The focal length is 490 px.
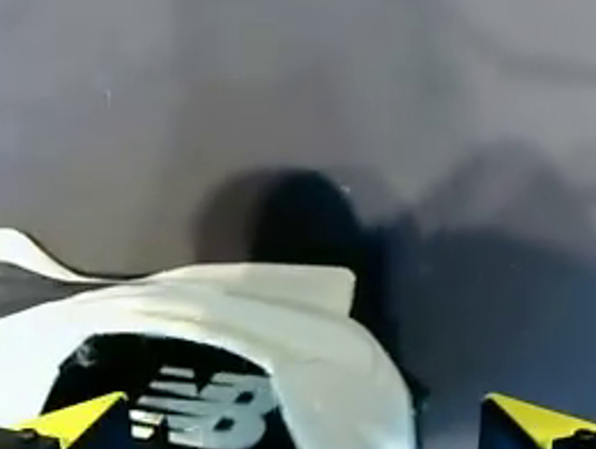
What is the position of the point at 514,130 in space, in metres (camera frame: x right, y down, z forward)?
(0.096, -0.042, 0.199)

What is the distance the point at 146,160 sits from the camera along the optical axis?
0.206 meters

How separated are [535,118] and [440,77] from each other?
0.157ft

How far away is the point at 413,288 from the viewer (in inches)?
7.77

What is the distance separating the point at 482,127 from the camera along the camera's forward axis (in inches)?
7.87

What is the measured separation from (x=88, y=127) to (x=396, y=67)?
14.3 cm

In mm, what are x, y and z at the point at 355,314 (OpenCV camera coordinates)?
(24, 37, 198)

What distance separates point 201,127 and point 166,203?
0.036 meters

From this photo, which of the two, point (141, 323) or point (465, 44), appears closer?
point (141, 323)

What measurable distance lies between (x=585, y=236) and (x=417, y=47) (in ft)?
0.379

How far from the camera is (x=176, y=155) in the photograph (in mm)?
206

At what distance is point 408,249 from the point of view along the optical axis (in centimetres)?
19.8

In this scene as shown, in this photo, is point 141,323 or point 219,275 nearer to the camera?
point 141,323

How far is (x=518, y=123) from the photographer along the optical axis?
199mm

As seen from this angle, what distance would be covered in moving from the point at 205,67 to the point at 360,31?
7.1 centimetres

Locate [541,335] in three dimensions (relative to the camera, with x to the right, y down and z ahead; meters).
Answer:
(0.108, 0.049, 0.193)

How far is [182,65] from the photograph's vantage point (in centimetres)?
20.8

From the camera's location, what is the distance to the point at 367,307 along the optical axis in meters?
0.198

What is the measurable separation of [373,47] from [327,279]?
0.104 m

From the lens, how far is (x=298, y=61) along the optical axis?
0.205 m

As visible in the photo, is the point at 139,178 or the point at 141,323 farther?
the point at 139,178
